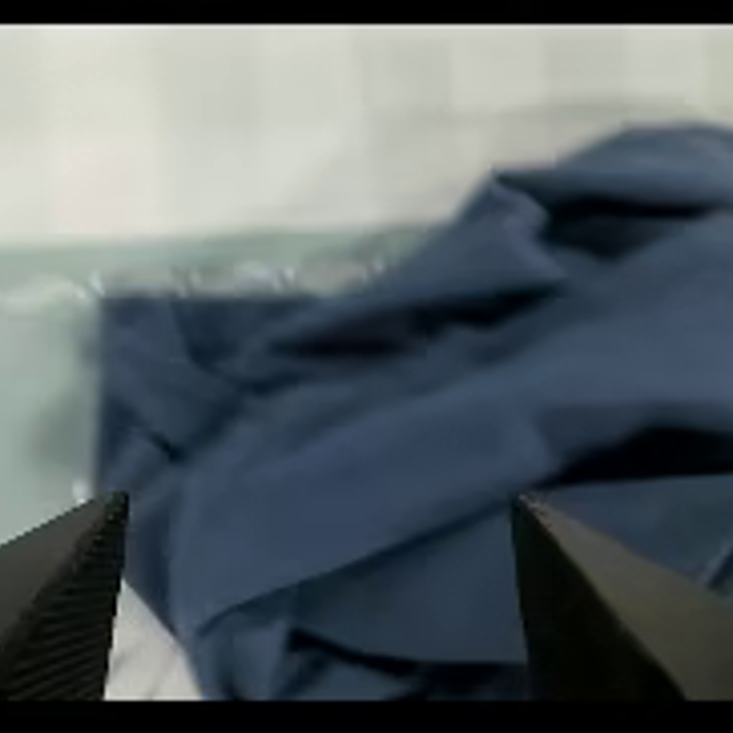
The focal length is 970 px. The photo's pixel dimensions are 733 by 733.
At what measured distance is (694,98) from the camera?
418mm

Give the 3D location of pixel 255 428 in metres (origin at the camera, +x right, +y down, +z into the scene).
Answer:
(-0.039, 0.022, 0.336)

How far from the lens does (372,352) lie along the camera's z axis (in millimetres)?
354

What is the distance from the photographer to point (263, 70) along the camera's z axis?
0.363m

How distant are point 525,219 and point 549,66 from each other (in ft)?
0.249

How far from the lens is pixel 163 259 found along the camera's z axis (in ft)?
1.128

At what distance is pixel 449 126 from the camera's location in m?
0.383

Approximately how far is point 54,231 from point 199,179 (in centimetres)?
5.5

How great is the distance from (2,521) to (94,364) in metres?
0.061

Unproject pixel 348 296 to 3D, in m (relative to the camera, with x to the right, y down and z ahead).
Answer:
(-0.007, -0.026, 0.355)

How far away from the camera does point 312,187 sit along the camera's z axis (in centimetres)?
36.4

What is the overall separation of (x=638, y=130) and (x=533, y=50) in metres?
0.054

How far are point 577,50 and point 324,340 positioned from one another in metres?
0.167

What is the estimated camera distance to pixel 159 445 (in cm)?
33.5

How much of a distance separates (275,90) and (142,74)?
0.161ft

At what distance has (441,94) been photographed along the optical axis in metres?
0.383

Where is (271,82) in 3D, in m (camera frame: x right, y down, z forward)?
(-0.035, -0.107, 0.363)

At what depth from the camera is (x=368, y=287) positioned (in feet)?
1.174
